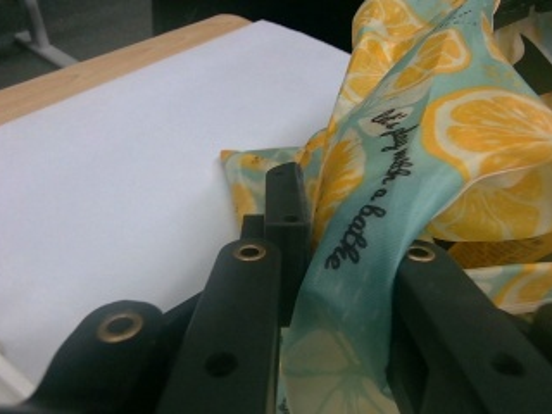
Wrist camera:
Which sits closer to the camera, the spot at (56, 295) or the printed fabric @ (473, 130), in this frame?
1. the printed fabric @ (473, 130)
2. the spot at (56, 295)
1
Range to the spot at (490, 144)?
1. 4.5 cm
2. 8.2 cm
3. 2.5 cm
2
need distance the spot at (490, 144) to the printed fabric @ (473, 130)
0.5 cm
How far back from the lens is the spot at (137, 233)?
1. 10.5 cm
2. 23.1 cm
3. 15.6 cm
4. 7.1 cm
2
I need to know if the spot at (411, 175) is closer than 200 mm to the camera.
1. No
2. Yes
2
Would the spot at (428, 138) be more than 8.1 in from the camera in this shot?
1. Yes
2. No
2
